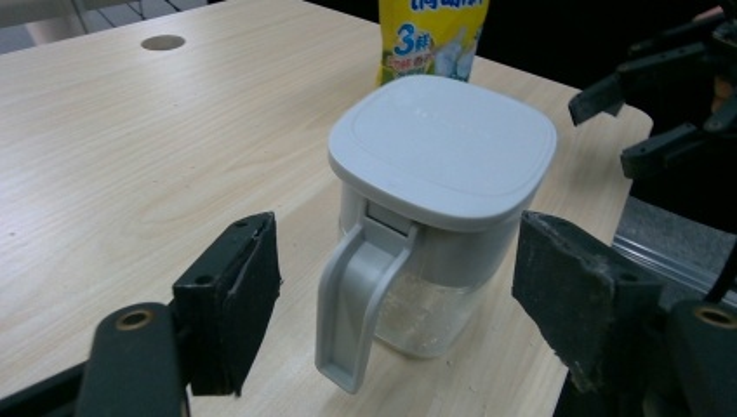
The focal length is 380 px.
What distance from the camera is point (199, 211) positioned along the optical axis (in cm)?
26.1

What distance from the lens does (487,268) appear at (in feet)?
0.481

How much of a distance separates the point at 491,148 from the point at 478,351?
0.119 meters

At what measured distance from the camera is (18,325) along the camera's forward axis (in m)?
0.194

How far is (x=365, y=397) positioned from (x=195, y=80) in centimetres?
36.1

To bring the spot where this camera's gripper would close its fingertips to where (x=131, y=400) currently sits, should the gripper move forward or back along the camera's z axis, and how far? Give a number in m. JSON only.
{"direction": "back", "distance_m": 0.065}

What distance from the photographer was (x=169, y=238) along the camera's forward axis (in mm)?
242

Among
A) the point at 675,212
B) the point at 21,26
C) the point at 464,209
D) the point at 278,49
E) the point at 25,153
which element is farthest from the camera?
the point at 21,26

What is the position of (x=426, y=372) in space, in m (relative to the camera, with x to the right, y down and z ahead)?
(0.030, 0.084, 0.193)

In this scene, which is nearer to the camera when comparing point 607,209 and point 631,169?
point 631,169

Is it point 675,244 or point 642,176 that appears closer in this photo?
point 642,176

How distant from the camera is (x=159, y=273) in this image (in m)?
0.222

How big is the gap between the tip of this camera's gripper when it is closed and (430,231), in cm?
1.7

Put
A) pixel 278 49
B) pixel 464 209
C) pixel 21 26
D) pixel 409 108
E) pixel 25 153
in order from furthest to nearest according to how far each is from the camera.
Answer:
pixel 21 26 → pixel 278 49 → pixel 25 153 → pixel 409 108 → pixel 464 209

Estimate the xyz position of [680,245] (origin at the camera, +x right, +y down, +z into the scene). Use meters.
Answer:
(0.973, 0.115, 1.167)

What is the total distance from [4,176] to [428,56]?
32.0 cm

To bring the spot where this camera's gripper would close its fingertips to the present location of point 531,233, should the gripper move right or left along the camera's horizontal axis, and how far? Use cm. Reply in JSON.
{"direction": "right", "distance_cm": 2.9}

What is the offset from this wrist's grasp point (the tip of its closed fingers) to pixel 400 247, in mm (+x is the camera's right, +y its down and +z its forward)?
(1, 6, 14)

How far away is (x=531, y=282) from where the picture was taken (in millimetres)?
90

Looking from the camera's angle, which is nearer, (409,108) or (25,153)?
(409,108)

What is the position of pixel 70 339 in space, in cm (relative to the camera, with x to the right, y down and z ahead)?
(-15.2, 6.7, 19.0)

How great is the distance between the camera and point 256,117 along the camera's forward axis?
355 millimetres

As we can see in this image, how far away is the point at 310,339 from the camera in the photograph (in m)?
0.201

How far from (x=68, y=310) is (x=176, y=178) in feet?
0.376

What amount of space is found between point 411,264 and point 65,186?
26.7 cm

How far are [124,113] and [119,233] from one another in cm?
15.5

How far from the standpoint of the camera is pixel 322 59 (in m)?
0.464
